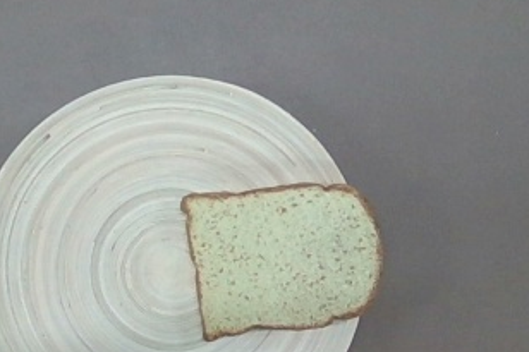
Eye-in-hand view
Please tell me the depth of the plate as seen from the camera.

around 538 millimeters

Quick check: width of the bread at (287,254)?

around 140 millimeters

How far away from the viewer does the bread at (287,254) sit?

around 502 millimeters

